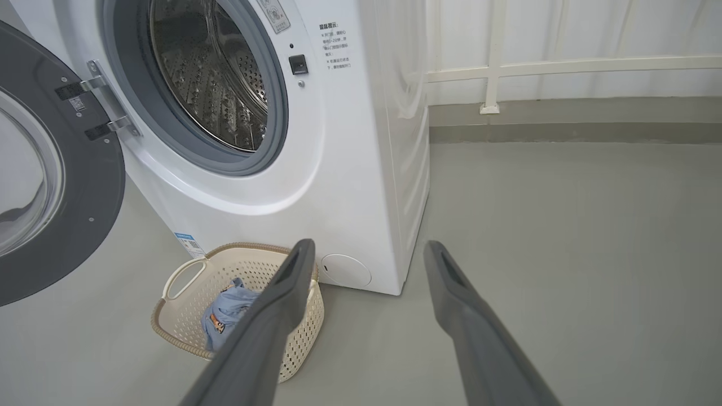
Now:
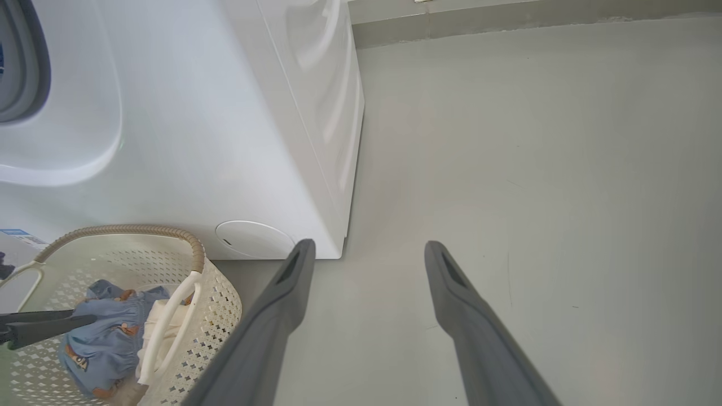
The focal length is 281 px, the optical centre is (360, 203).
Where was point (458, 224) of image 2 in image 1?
[492, 289]
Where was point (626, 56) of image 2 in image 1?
[660, 175]
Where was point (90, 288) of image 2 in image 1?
[232, 281]
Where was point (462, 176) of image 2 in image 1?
[501, 254]
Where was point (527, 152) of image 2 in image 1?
[557, 243]
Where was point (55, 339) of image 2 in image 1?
[203, 306]
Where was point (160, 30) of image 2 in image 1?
[348, 155]
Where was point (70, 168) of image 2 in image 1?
[253, 205]
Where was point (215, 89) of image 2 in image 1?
[362, 182]
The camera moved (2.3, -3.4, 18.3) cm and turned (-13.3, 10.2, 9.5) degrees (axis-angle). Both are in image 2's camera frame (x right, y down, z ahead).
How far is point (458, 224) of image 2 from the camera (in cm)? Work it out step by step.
Same point in image 1: (492, 289)
Lens distortion: small
Without the rotation = (492, 289) rotated by (13.3, -10.2, -9.5) degrees = (438, 202)
Disparity in y = 202 - 224 = -22 px
Pixels from centre = 202 - 203 = -1 px
Depth = (focal length * move down - pixels from centre * move ahead) / disparity = (281 * (-3.4) - (-1) * 18.3) / (-22) = (-955.4 - (-18.3)) / (-22) = -937.1 / (-22) = 42.6 cm
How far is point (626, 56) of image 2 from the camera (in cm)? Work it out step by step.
Same point in image 1: (660, 175)
Lens distortion: too large to triangulate
Depth ~ 60.7 cm
